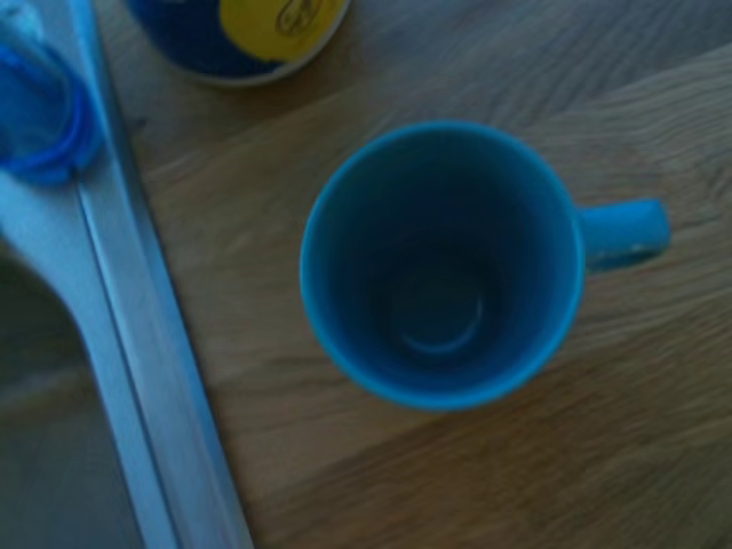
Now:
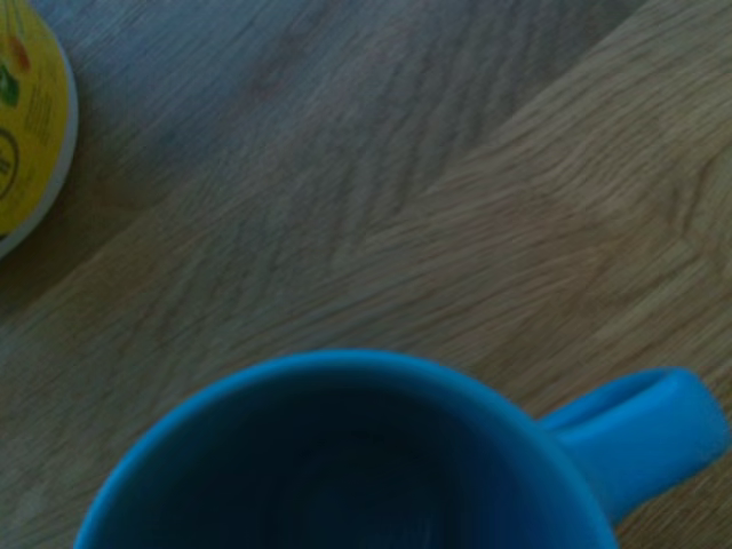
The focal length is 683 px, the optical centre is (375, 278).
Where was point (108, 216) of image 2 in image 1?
[344, 74]
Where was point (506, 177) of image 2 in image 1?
[607, 125]
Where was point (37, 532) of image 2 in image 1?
[247, 247]
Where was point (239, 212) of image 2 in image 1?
[425, 95]
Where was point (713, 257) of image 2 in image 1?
[729, 220]
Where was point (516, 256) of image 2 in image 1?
[595, 178]
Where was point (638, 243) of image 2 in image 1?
[682, 194]
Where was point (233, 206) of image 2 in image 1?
[423, 91]
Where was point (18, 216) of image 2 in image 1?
[297, 55]
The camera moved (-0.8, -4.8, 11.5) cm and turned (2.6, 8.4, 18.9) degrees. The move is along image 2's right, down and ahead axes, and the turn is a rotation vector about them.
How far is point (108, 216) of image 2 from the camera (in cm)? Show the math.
In image 1: (344, 74)
Lens distortion: small
Corrected for the turn = (344, 74) rotated by (-2.6, -8.4, -18.9) degrees = (184, 140)
Shift in x = 184 - 108 = 76 px
Pixels from centre = 184 - 375 = -191 px
Depth = (focal length * move right - pixels from centre * move ahead) / shift = (683 * (-0.8) - (-191) * 11.5) / 76 = (-546.4 - (-2196.5)) / 76 = 1650.1 / 76 = 21.7 cm
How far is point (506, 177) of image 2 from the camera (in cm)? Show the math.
In image 1: (607, 125)
Lens distortion: small
Corrected for the turn = (607, 125) rotated by (-2.6, -8.4, -18.9) degrees = (446, 113)
Shift in y = 113 - 177 = -64 px
Pixels from centre = 113 - 278 = -165 px
Depth = (focal length * move down - pixels from centre * move ahead) / shift = (683 * (-4.8) - (-165) * 11.5) / (-64) = (-3278.4 - (-1897.5)) / (-64) = -1380.9 / (-64) = 21.6 cm
